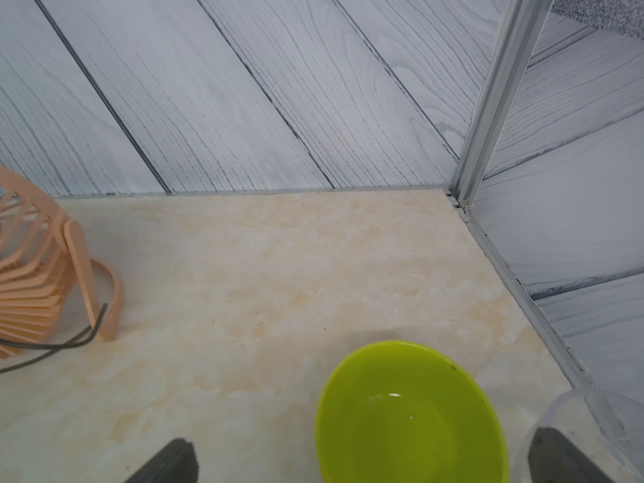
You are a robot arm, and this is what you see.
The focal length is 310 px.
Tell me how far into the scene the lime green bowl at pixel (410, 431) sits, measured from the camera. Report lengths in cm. ~21.0 centimeters
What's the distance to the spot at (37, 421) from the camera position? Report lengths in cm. ~22.1 centimeters
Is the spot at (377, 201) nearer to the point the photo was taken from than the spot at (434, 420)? no
